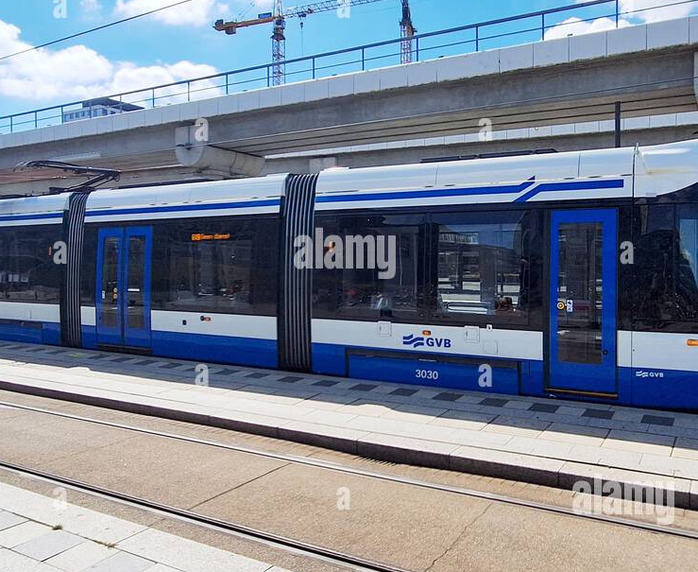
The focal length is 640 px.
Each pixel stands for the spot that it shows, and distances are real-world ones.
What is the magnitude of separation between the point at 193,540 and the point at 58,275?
35.2 ft

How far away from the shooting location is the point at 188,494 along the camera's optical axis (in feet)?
19.5

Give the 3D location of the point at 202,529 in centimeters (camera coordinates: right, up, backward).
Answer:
(-119, -198, -517)

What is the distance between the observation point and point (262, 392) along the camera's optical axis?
32.4 feet

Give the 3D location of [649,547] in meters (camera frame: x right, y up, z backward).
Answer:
(2.31, -2.02, -4.91)

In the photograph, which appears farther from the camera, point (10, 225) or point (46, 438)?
point (10, 225)

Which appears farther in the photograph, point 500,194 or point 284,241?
point 284,241

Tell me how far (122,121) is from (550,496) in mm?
26790

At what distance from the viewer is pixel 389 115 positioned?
22.2 m

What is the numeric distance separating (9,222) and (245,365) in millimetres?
7253

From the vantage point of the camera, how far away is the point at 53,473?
6466 mm

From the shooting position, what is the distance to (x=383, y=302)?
1023 centimetres

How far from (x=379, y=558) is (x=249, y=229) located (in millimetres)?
7755

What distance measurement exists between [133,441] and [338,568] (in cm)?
404

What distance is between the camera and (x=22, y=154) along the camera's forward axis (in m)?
32.8

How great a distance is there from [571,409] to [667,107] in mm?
16496

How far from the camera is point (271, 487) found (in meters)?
6.18

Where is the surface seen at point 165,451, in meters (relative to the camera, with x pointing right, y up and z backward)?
(-2.10, -1.89, -7.28)

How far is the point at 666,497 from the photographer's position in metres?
5.73

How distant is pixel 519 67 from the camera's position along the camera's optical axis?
19.2m

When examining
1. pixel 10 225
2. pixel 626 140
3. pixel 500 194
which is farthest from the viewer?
pixel 626 140

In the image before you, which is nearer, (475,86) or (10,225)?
(10,225)

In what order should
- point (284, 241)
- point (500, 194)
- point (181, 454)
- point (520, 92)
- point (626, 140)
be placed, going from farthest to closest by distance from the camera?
point (626, 140), point (520, 92), point (284, 241), point (500, 194), point (181, 454)
